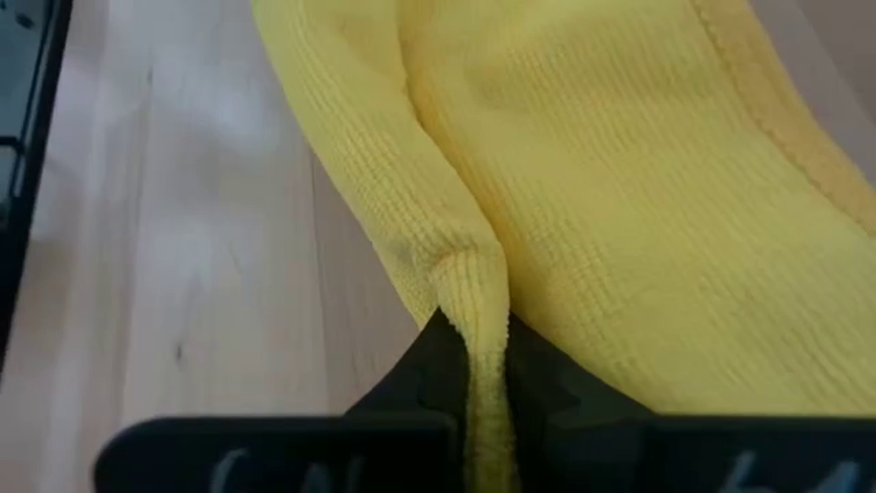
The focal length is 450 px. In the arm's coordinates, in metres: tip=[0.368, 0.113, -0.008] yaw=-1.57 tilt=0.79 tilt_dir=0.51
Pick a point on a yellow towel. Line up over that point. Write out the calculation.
Yellow towel: at (616, 206)
Where the gripper would land: (482, 320)
Error right in the image ≈ 0.034 m
Error up in the image ≈ 0.022 m
Image right, in the arm's axes = (cos(yaw), sin(yaw)) = (cos(-1.57), sin(-1.57)) = (0.001, -1.000)
Image up, in the arm's axes = (-sin(yaw), cos(yaw)) = (1.000, 0.001)
Move = error right × image right + error up × image up = 0.034 × (0.001, -1.000) + 0.022 × (1.000, 0.001) = (0.022, -0.034) m
Target = tip + move = (0.368, 0.113) + (0.022, -0.034) = (0.390, 0.079) m
Length of the move = √(0.022² + (-0.034)²) = 0.040 m
Lined up already (within 0.02 m)? 0.040 ≥ 0.02, so no
